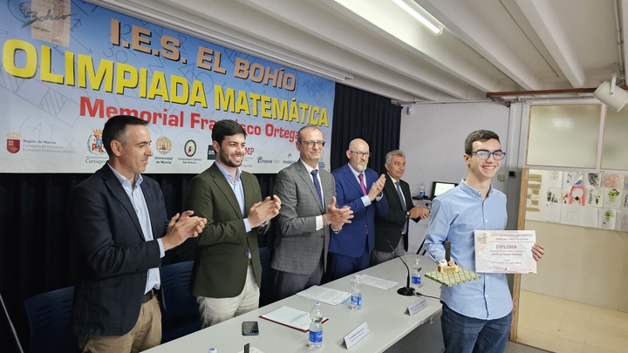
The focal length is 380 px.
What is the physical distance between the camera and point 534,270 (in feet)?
5.96

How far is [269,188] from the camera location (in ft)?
14.2

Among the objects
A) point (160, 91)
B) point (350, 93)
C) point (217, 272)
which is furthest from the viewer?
point (350, 93)

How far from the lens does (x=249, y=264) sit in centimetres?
223

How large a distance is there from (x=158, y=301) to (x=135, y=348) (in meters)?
0.23

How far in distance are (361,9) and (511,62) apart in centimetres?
217

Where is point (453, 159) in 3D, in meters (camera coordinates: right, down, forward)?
(2.19, -0.27, 5.90)

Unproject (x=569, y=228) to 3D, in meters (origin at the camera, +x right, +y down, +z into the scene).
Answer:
(3.20, 0.65, 4.70)

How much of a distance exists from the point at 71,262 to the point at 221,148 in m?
1.58

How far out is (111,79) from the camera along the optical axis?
2721 mm

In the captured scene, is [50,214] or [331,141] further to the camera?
[331,141]

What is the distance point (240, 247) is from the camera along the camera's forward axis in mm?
2119

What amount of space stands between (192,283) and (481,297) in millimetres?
1494

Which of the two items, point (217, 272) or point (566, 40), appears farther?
point (566, 40)

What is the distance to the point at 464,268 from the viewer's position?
1.79 m

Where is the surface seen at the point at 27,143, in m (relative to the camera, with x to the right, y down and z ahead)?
(-1.80, -0.21, 2.36)

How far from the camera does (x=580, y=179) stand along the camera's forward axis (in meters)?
4.26

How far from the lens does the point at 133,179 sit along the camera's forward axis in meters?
1.83

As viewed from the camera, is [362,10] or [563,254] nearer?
[362,10]

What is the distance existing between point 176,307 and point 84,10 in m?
2.13

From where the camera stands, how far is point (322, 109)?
4.67 meters

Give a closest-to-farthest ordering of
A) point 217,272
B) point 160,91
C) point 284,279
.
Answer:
point 217,272, point 284,279, point 160,91

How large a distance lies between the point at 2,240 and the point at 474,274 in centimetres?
283
